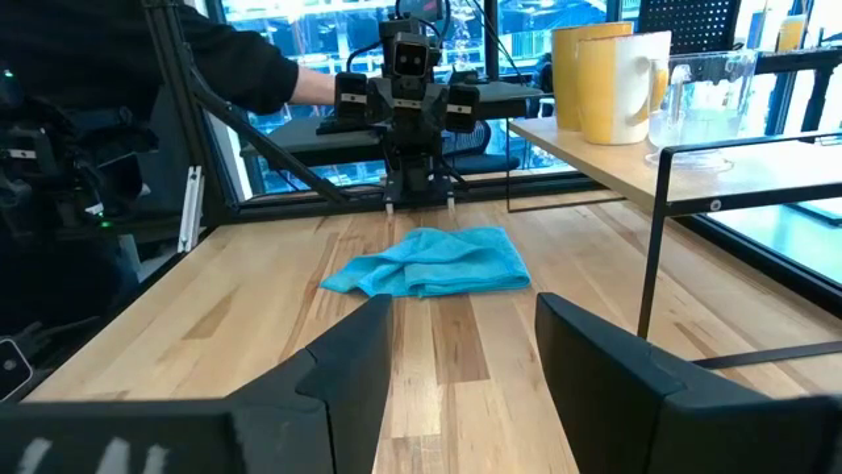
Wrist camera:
The teal cloth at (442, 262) lies roughly 403 millimetres from the fingertips.
